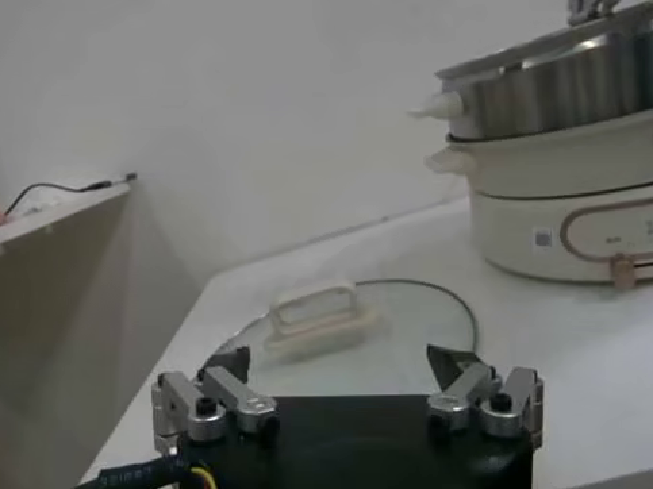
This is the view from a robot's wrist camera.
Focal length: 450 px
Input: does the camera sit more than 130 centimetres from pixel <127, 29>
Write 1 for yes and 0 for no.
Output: 0
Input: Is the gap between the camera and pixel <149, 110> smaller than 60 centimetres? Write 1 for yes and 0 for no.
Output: 0
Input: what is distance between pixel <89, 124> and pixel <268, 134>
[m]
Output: Estimated: 0.32 metres.
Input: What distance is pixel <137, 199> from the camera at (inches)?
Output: It's about 32 inches away.
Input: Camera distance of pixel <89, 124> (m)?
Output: Estimated at 0.77 metres.
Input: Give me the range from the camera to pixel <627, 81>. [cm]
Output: Around 33 centimetres.
